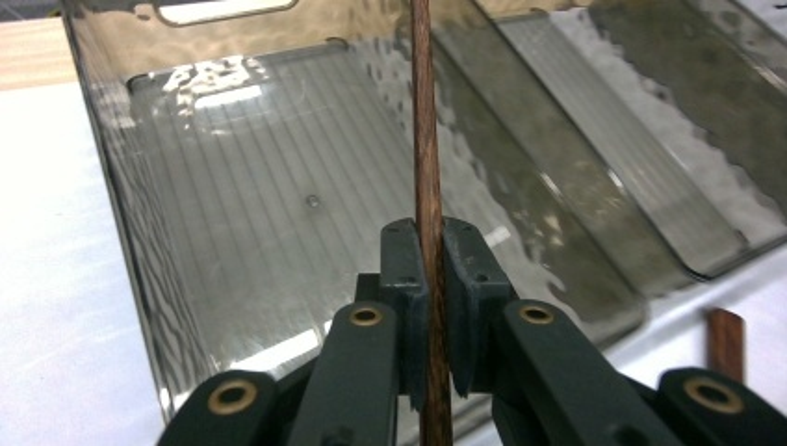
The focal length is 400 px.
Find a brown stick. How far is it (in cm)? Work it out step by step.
Pixel: (724, 322)
Edge pixels: (708, 345), (743, 345)
Span in the image = 743 - 708 = 35 px
Physical span ≈ 2.0 cm
Distance = focal length * physical span / span in the image = 400 * 2.0 / 35 = 22.9 cm
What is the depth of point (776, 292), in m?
0.252
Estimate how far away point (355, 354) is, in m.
0.061
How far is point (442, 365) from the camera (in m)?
0.085
